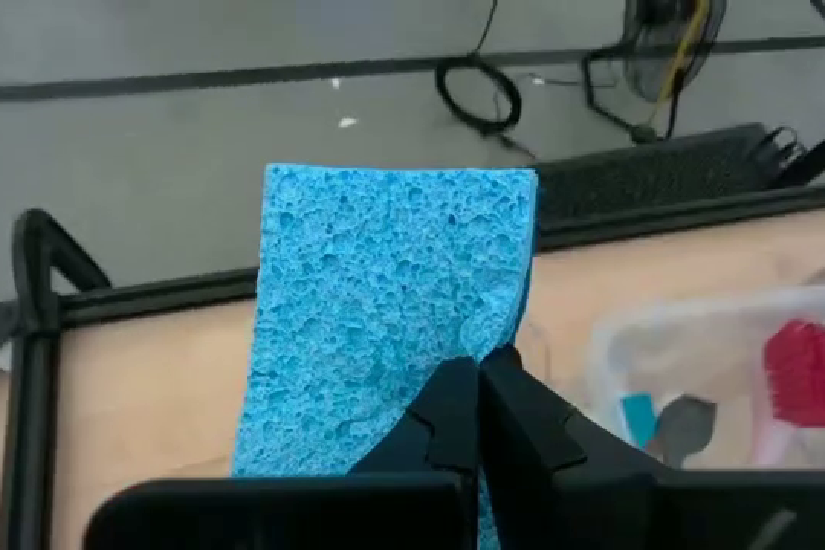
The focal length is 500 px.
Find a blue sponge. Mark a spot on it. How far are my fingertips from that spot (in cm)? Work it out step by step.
Where the fingertips would meet: at (468, 366), depth ≈ 11.0 cm
Blue sponge: at (396, 251), depth ≈ 10.3 cm
Forward = object depth − fingertip depth = 10.3 − 11.0 = -0.7 cm
Right of the fingertips ≈ -1.6 cm
Down from the fingertips ≈ -2.5 cm
Total distance = √(forward² + right² + down²) = √((-0.7)² + (-1.6)² + (-2.5)²) = 3.0 cm
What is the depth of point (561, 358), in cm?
40.3
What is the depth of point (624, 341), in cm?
27.4
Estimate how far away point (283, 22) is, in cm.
165.9
